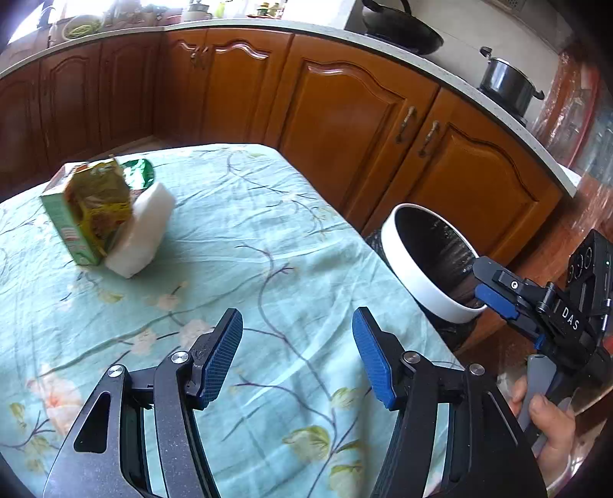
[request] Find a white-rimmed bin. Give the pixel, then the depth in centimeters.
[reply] 417,268, 23.0 cm
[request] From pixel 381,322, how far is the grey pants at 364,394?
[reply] No grey pants in view, so I can't say.
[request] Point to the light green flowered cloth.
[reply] 249,238
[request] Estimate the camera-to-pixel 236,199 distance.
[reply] roughly 27.2 cm
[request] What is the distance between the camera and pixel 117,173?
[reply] roughly 13.1 cm
